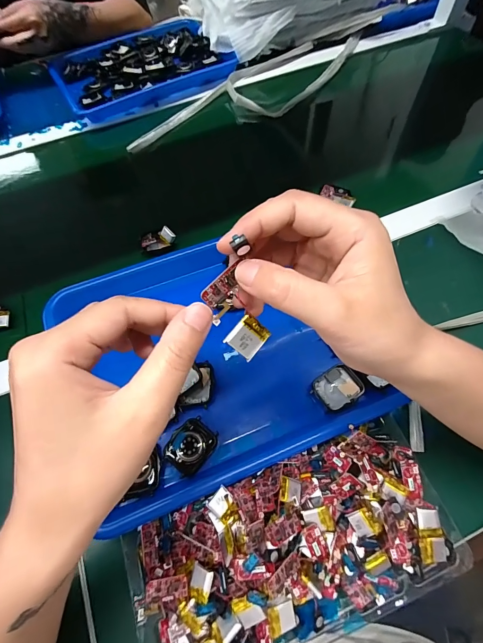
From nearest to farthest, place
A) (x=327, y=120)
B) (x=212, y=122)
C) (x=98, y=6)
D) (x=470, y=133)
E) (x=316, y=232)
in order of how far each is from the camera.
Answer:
1. (x=316, y=232)
2. (x=98, y=6)
3. (x=212, y=122)
4. (x=470, y=133)
5. (x=327, y=120)

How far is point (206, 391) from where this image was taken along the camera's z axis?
0.308 meters

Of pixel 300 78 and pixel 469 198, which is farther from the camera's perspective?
pixel 300 78

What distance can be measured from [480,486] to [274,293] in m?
0.278

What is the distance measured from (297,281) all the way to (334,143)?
6.327 feet

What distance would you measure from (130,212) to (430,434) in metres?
1.161

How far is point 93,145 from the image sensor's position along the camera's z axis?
95.2 centimetres

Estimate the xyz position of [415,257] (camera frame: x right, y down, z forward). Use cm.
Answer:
(21.6, -8.0, 40.1)

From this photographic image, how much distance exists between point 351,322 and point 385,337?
0.89 inches

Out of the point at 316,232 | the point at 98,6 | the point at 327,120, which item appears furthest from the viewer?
the point at 327,120

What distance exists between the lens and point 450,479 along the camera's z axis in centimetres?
28.3

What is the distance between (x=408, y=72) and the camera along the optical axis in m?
1.338

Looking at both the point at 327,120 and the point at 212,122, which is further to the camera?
the point at 327,120

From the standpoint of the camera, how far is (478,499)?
0.274m

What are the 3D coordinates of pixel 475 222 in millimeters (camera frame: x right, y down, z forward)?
(298, -127, 412)

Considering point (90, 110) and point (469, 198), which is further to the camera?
point (90, 110)

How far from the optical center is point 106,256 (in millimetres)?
1202

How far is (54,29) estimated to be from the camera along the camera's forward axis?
2.012ft

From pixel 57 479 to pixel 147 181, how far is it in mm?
1190

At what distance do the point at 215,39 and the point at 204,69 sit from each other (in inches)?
2.74

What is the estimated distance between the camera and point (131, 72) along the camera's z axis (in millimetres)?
616

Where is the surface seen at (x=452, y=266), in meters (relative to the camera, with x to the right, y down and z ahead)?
(0.252, -0.065, 0.386)

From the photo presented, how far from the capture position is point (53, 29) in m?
0.610
